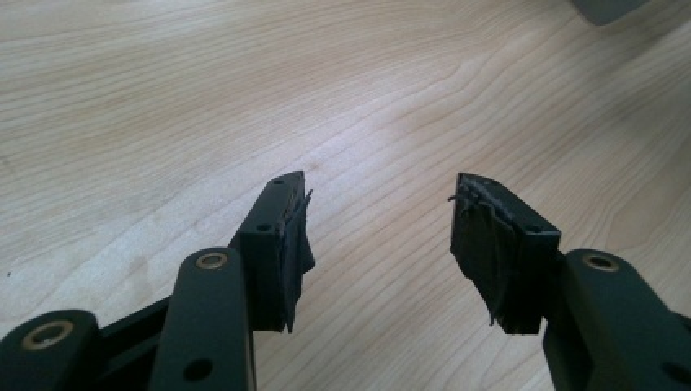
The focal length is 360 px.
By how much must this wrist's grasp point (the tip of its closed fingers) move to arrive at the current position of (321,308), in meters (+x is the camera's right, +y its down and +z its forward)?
(-0.019, 0.036, 0.024)

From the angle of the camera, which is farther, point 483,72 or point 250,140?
point 483,72

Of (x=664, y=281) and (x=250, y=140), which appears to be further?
(x=664, y=281)

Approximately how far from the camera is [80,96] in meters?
0.135

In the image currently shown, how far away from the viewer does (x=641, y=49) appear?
0.262 metres

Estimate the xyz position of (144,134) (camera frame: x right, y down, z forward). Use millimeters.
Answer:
(-79, -24, 137)

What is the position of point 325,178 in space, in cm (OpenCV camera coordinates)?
(-0.9, -0.8, 15.4)

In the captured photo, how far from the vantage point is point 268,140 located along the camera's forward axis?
0.499 feet

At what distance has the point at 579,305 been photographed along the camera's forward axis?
62mm

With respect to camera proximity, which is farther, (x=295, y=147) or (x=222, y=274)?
(x=295, y=147)

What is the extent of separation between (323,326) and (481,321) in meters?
0.072

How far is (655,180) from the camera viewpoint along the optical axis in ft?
0.724

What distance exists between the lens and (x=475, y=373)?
0.483ft

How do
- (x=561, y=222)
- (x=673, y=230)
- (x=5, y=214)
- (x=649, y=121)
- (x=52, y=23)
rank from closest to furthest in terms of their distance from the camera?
(x=5, y=214), (x=52, y=23), (x=561, y=222), (x=673, y=230), (x=649, y=121)

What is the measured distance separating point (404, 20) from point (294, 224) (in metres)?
0.162

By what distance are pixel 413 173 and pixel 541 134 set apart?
0.300 ft

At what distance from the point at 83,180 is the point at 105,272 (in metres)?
0.035

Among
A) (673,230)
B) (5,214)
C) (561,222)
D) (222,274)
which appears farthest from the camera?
(673,230)

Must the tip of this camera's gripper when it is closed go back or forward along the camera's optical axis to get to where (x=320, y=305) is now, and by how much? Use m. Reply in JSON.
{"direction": "forward", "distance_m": 0.024}

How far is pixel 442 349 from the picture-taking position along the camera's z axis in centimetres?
14.6

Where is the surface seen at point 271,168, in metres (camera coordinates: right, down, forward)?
(-0.031, -0.011, 0.149)

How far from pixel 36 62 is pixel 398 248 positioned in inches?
6.31

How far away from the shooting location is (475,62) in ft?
0.671

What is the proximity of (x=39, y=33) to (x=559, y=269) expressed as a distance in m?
0.192

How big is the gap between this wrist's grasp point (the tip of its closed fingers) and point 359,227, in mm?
39

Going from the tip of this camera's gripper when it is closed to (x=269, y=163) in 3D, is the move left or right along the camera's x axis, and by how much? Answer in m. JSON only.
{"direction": "left", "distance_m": 0.042}

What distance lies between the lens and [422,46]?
0.644 ft
